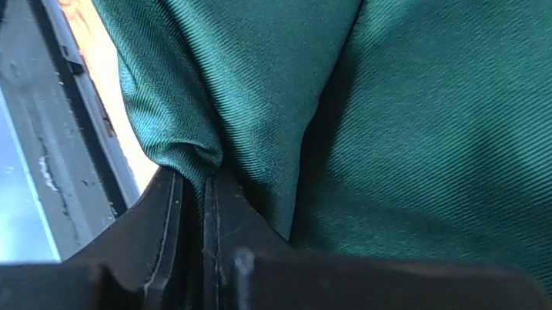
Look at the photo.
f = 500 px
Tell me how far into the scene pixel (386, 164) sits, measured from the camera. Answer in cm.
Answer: Looks like 12.4 cm.
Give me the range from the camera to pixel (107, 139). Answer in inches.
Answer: Its depth is about 10.9 in.
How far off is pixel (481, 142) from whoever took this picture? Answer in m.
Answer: Around 0.108 m.
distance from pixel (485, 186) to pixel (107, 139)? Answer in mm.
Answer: My estimate is 217 mm.
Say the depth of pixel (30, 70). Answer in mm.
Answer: 317 mm or so.
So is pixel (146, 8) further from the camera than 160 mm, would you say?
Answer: no
